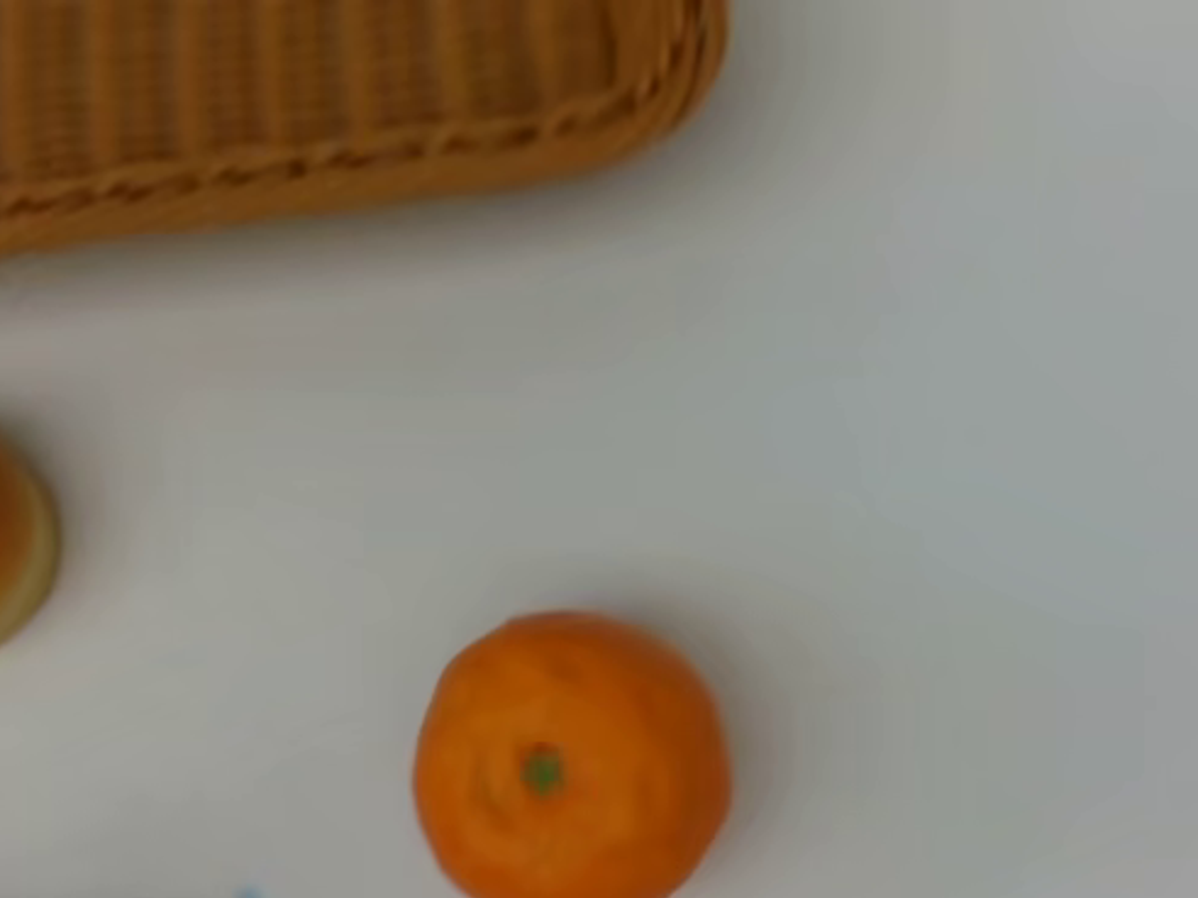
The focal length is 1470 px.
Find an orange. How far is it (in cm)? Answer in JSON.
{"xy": [569, 755], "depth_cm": 31.2}
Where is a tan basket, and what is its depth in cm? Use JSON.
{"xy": [59, 123], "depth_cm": 39.4}
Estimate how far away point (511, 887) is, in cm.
31.4
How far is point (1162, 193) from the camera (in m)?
0.376
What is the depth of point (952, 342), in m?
0.374
